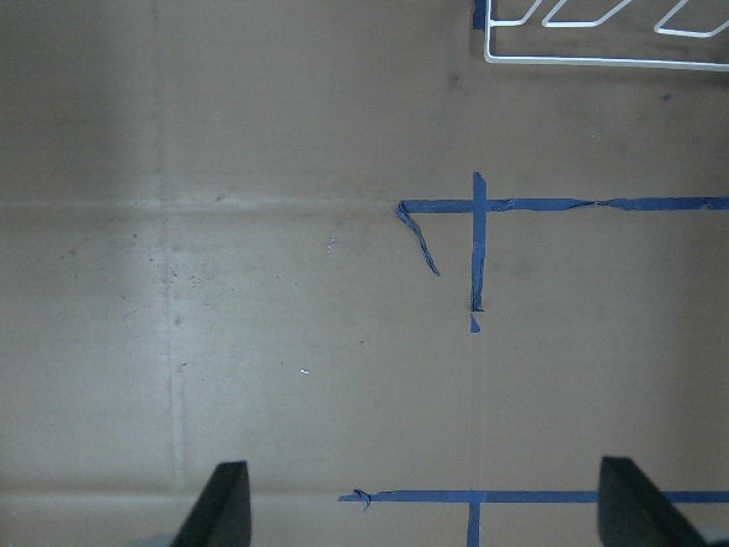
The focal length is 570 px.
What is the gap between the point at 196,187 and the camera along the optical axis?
461 millimetres

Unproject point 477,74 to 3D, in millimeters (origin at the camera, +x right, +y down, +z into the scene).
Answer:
(87, -154, 441)

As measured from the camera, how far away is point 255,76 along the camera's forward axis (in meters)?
0.449

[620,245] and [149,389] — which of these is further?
[149,389]

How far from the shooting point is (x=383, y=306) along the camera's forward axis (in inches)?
18.27

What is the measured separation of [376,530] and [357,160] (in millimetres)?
308

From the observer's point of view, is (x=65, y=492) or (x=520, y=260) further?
(x=65, y=492)

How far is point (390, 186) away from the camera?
45.4 cm

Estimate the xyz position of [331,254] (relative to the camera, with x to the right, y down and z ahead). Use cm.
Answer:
(-2.6, -1.5, 46.2)

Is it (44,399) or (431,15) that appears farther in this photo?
(44,399)

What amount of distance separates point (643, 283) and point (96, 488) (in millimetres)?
484

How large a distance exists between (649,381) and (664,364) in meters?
0.018

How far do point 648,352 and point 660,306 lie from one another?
39 millimetres

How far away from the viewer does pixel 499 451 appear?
1.549ft

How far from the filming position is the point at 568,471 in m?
0.471

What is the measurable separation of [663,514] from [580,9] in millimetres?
416

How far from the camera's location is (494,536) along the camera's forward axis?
0.480 meters

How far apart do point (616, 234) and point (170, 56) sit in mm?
378

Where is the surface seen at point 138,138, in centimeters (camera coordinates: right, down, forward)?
(-18.0, -10.7, 45.9)

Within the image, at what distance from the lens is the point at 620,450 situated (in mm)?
467

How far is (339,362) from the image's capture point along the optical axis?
1.545 ft
